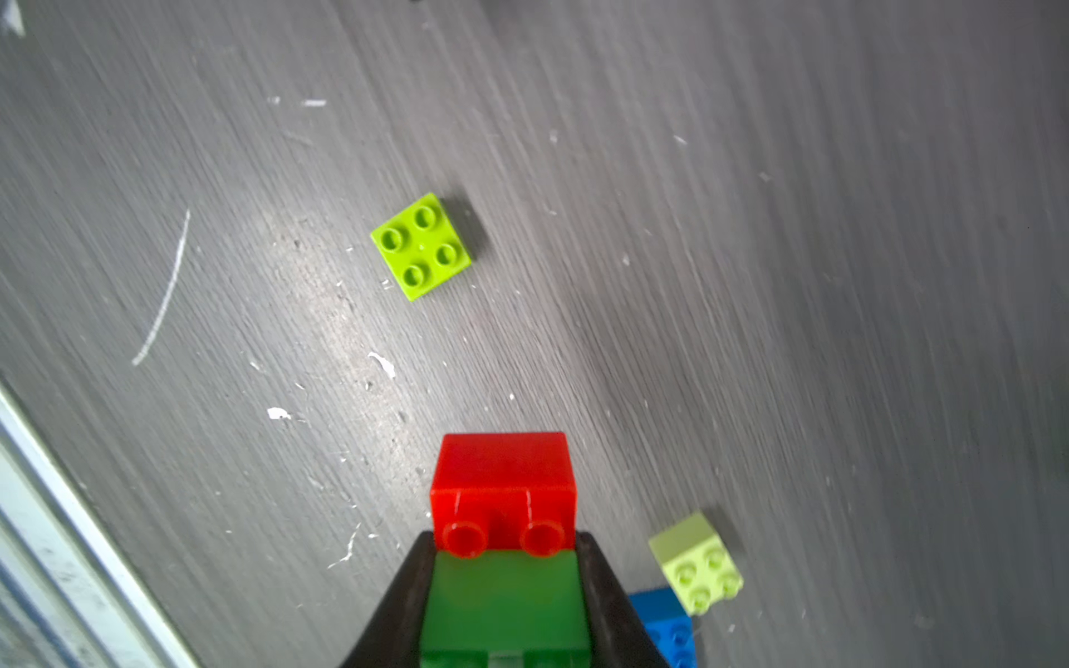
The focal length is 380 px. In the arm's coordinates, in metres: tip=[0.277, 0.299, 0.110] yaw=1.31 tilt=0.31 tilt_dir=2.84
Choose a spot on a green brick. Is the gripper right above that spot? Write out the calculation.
Green brick: at (425, 254)
Where the gripper would land: (516, 413)
Offset right in the picture ≈ -0.039 m
Offset up in the picture ≈ 0.072 m
Picture right, in the arm's axes = (cos(yaw), sin(yaw)) = (cos(1.31), sin(1.31)) = (0.258, 0.966)
Picture up, in the arm's axes = (-sin(yaw), cos(yaw)) = (-0.966, 0.258)
Move = offset right × picture right + offset up × picture up = -0.039 × (0.258, 0.966) + 0.072 × (-0.966, 0.258) = (-0.080, -0.019) m
New position = tip + move = (0.277, 0.299) + (-0.080, -0.019) = (0.197, 0.280) m
Distance to move = √((-0.080)² + (-0.019)²) = 0.082 m
Lined up (within 0.02 m)? 0.082 ≥ 0.02, so no
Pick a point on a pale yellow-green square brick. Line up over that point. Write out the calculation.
Pale yellow-green square brick: at (688, 548)
Where the gripper would land: (516, 413)
Offset right in the picture ≈ 0.086 m
Offset up in the picture ≈ -0.062 m
Picture right, in the arm's axes = (cos(yaw), sin(yaw)) = (cos(1.31), sin(1.31)) = (0.258, 0.966)
Picture up, in the arm's axes = (-sin(yaw), cos(yaw)) = (-0.966, 0.258)
Move = offset right × picture right + offset up × picture up = 0.086 × (0.258, 0.966) + (-0.062) × (-0.966, 0.258) = (0.082, 0.067) m
New position = tip + move = (0.277, 0.299) + (0.082, 0.067) = (0.359, 0.366) m
Distance to move = √(0.082² + 0.067²) = 0.106 m
Already lined up (within 0.02 m)? 0.106 ≥ 0.02, so no
